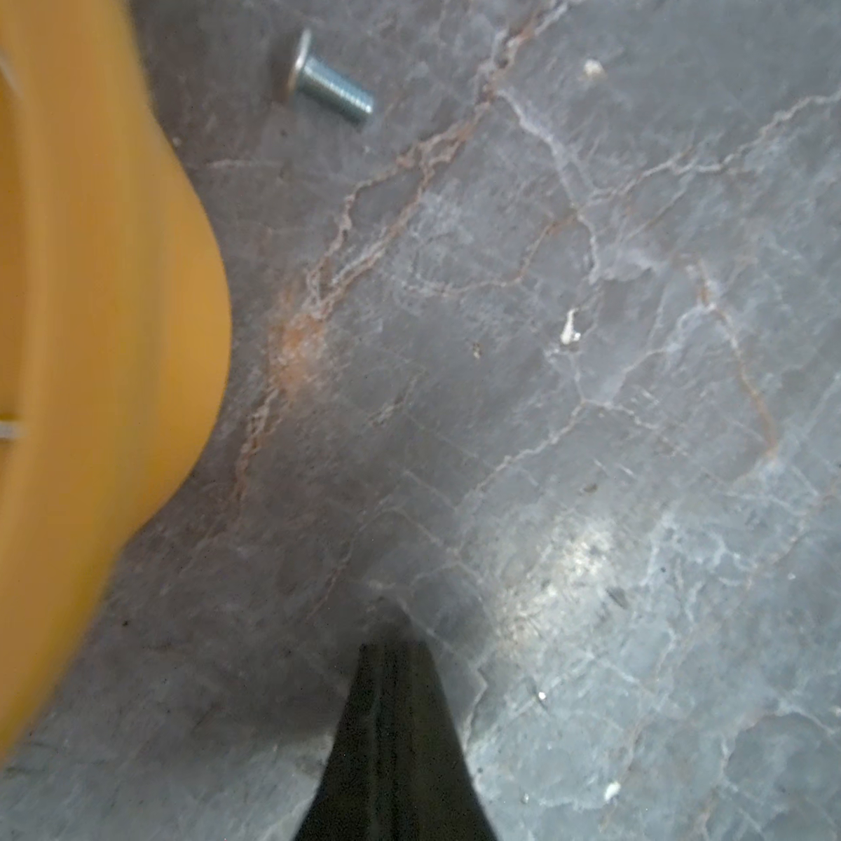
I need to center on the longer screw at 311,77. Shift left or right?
Looks like left.

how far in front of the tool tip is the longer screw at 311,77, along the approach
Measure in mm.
41 millimeters more.

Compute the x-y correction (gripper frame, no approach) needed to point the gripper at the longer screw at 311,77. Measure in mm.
Move the gripper 14 millimeters to the left and 100 millimeters up.

